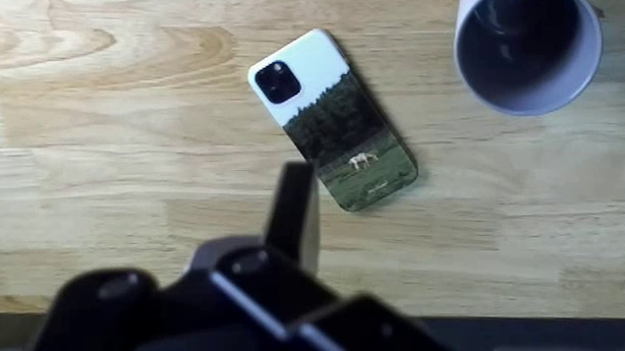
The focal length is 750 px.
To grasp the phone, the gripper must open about 7.2 cm.
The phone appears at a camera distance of 57.6 cm.
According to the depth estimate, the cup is 54.2 cm from the camera.
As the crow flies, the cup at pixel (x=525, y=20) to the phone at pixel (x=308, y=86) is 17.1 cm.
